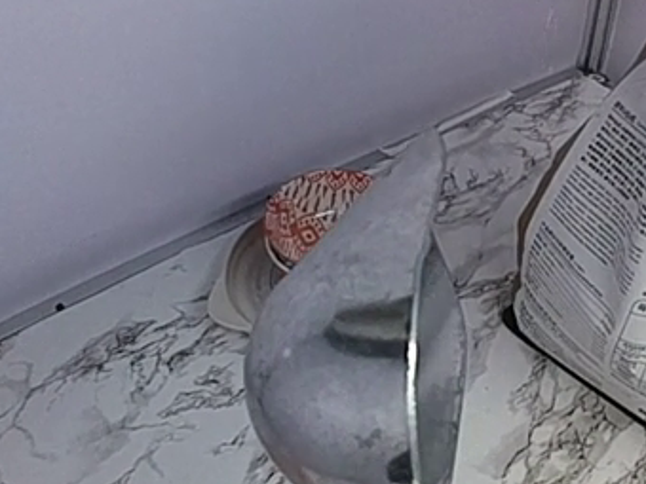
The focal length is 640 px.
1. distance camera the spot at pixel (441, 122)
Roughly 784mm.
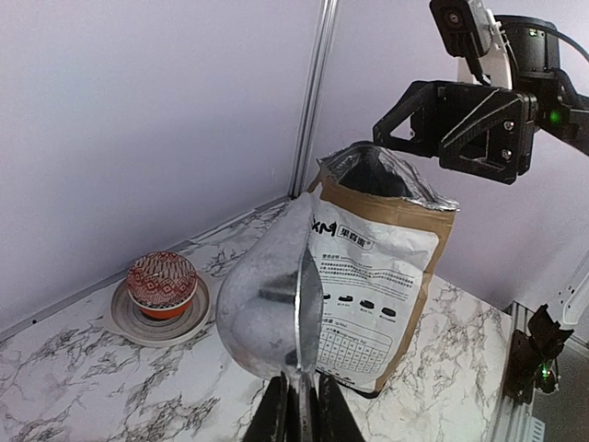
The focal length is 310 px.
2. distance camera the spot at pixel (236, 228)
Roughly 760mm.
